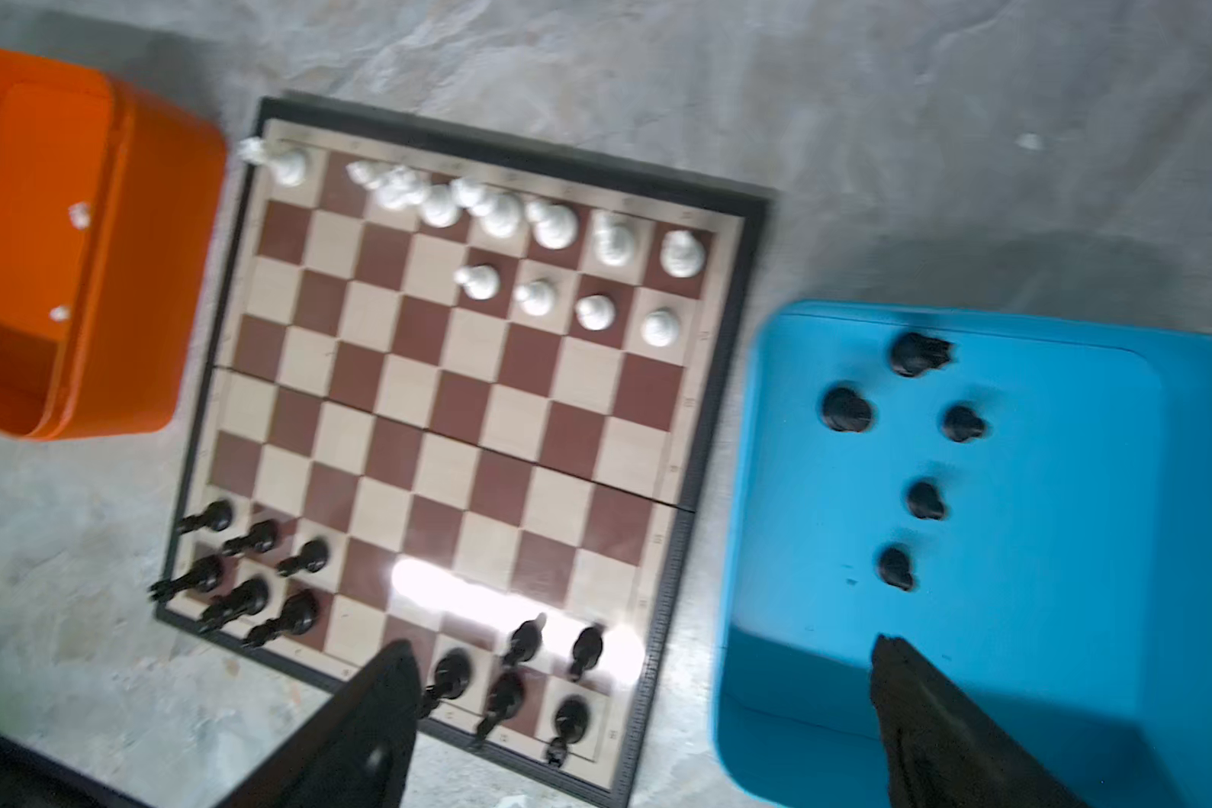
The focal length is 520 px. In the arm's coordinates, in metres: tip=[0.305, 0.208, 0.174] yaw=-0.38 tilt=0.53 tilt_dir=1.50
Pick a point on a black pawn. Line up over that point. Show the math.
Black pawn: pixel (919, 353)
Spot straight below the gripper: (692, 498)
Error right in the image ≈ 0.095 m
Error up in the image ≈ 0.063 m
Image right, in the arm's axes = (cos(yaw), sin(yaw)) = (cos(-0.38), sin(-0.38)) = (0.929, -0.371)
Image up, in the arm's axes = (-sin(yaw), cos(yaw)) = (0.371, 0.929)
Move = error right * image right + error up * image up = 0.095 * (0.929, -0.371) + 0.063 * (0.371, 0.929) = (0.112, 0.023) m
New position = tip + move = (0.305, 0.208) + (0.112, 0.023) = (0.417, 0.231) m
Length of the move = sqrt(0.112^2 + 0.023^2) = 0.114 m
Lined up before moving (within 0.02 m)? 0.114 >= 0.02, so no
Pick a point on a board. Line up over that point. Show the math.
Board: pixel (466, 439)
Spot straight below the gripper: (692, 498)
Error right in the image ≈ -0.116 m
Error up in the image ≈ 0.025 m
Image right, in the arm's axes = (cos(yaw), sin(yaw)) = (cos(-0.38), sin(-0.38)) = (0.929, -0.371)
Image up, in the arm's axes = (-sin(yaw), cos(yaw)) = (0.371, 0.929)
Move = error right * image right + error up * image up = -0.116 * (0.929, -0.371) + 0.025 * (0.371, 0.929) = (-0.098, 0.066) m
New position = tip + move = (0.305, 0.208) + (-0.098, 0.066) = (0.207, 0.274) m
Length of the move = sqrt((-0.098)^2 + 0.066^2) = 0.118 m
Lined up before moving (within 0.02 m)? 0.118 >= 0.02, so no
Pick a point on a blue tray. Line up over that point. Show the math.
Blue tray: pixel (1091, 604)
Spot straight below the gripper: (692, 498)
Error right in the image ≈ 0.175 m
Error up in the image ≈ -0.041 m
Image right, in the arm's axes = (cos(yaw), sin(yaw)) = (cos(-0.38), sin(-0.38)) = (0.929, -0.371)
Image up, in the arm's axes = (-sin(yaw), cos(yaw)) = (0.371, 0.929)
Move = error right * image right + error up * image up = 0.175 * (0.929, -0.371) + (-0.041) * (0.371, 0.929) = (0.147, -0.103) m
New position = tip + move = (0.305, 0.208) + (0.147, -0.103) = (0.452, 0.105) m
Length of the move = sqrt(0.147^2 + (-0.103)^2) = 0.179 m
Lined up before moving (within 0.02 m)? 0.179 >= 0.02, so no
